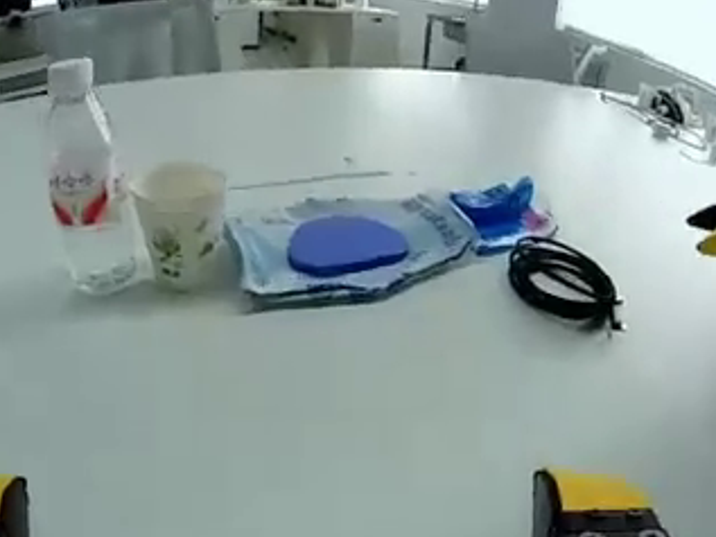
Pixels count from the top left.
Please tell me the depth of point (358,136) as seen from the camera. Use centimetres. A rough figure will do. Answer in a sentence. The distance from the camera to point (358,136) is 67 centimetres.
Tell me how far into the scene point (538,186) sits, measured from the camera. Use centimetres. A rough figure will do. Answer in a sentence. The depth of point (538,186) is 60 centimetres.
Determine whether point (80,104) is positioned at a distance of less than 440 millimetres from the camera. yes
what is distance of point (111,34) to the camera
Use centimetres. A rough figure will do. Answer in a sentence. In this image, the depth of point (111,34) is roughly 99 centimetres.
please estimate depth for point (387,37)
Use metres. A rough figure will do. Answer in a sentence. The z-distance from the camera to point (387,37) is 3.26 metres.
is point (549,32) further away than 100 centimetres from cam yes
